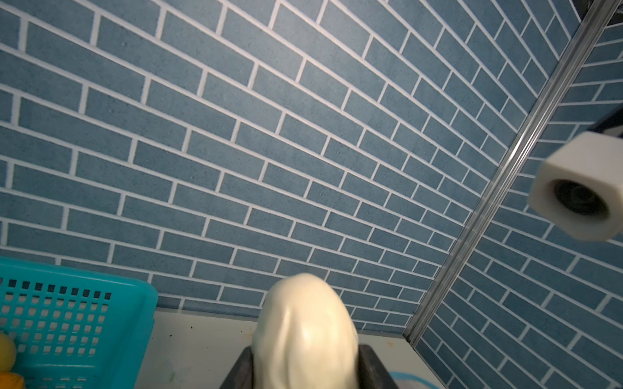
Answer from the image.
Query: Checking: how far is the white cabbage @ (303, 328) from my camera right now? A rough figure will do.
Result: The distance between the camera and the white cabbage @ (303, 328) comes out to 8 cm.
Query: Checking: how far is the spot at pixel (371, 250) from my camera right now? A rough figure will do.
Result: The distance between the camera and the spot at pixel (371, 250) comes out to 56 cm.
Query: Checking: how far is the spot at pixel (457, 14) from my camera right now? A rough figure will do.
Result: The distance between the camera and the spot at pixel (457, 14) comes out to 47 cm.
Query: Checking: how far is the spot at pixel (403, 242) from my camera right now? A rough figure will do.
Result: The distance between the camera and the spot at pixel (403, 242) comes out to 59 cm.
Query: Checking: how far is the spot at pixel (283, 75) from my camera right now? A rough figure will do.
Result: The distance between the camera and the spot at pixel (283, 75) comes out to 40 cm.
